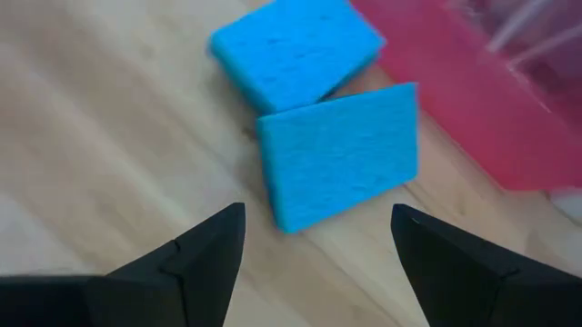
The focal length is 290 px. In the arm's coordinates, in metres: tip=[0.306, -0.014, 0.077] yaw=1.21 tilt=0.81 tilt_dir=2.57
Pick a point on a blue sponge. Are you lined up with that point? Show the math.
Blue sponge: at (294, 49)
Spot straight below the gripper: (280, 248)
Gap right in the image ≈ -0.005 m (as if seen from straight overhead; perspective puts the point's pixel right of the landing spot)
Gap up in the image ≈ 0.103 m
Image right, in the arm's axes = (cos(yaw), sin(yaw)) = (cos(1.21), sin(1.21)) = (0.353, 0.936)
Image up, in the arm's axes = (-sin(yaw), cos(yaw)) = (-0.936, 0.353)
Move = gap right × image right + gap up × image up = -0.005 × (0.353, 0.936) + 0.103 × (-0.936, 0.353) = (-0.098, 0.032) m
New position = tip + move = (0.306, -0.014) + (-0.098, 0.032) = (0.208, 0.018) m
Distance to move = √((-0.098)² + 0.032²) = 0.103 m
Lined up (within 0.02 m)? 0.103 ≥ 0.02, so no
